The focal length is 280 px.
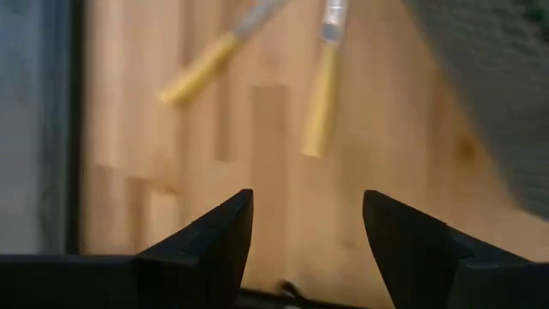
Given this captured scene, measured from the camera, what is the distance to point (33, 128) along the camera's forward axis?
0.39 metres

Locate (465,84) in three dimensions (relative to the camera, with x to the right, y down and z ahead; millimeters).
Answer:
(169, -65, 246)

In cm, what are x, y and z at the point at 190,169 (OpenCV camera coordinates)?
(-9.9, 1.4, 31.8)

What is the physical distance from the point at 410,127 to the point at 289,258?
0.18 meters

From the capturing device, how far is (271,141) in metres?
0.29

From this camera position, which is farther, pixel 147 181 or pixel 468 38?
pixel 147 181

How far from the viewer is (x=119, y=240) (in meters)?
0.34

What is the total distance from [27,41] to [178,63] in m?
0.26

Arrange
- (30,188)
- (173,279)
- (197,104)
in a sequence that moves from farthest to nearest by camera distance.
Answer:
(30,188), (197,104), (173,279)

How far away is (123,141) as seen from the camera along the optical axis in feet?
1.13

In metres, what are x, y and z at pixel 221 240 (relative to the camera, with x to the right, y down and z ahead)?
(-0.013, 0.020, 0.067)

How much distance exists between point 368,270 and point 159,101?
0.966 ft

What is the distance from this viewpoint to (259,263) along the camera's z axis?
0.30 meters

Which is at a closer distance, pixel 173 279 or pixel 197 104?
pixel 173 279

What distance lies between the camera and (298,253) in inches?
11.21

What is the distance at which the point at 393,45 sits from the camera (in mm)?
263

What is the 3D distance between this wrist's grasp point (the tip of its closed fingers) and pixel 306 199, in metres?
0.18

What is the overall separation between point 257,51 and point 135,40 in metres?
0.16

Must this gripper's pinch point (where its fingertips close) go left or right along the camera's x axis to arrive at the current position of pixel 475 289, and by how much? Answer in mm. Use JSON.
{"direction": "right", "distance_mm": 25}

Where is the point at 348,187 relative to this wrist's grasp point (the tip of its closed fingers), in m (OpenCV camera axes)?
(0.060, 0.010, 0.164)

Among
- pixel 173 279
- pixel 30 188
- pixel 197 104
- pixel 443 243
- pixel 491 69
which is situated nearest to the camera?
pixel 173 279

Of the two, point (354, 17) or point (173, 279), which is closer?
point (173, 279)

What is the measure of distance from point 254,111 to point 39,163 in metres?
0.33

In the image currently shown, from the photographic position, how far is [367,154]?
0.27m

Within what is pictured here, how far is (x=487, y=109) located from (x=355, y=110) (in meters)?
0.11

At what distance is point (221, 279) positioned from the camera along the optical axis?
0.07 m

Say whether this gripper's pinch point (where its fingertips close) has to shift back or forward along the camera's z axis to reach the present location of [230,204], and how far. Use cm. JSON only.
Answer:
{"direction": "back", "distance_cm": 2.0}
